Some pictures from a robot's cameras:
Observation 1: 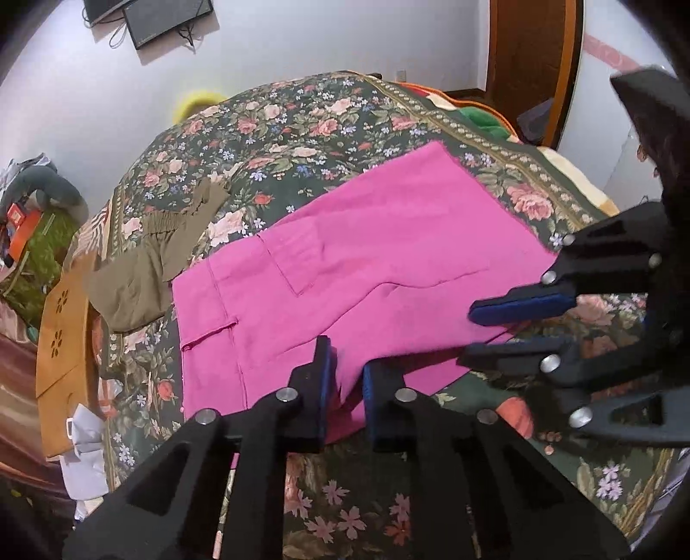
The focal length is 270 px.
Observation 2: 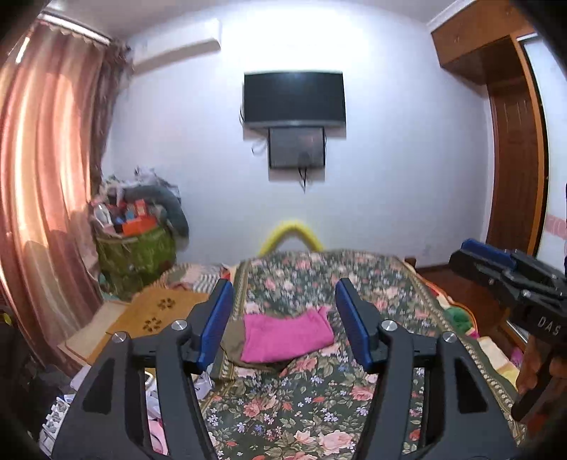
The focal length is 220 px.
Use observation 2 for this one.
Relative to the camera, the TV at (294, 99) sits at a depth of one thousand three hundred fifty-one millimetres.
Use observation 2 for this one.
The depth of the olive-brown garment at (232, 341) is five hundred thirty-eight millimetres.
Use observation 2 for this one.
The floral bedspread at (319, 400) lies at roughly three hundred nineteen millimetres from the camera.
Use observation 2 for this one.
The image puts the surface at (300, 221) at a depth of one thousand six hundred seventy-seven millimetres.
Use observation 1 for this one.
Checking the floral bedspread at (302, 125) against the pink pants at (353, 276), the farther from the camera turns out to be the floral bedspread.
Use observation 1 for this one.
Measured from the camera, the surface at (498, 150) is two hundred ninety-six millimetres away.
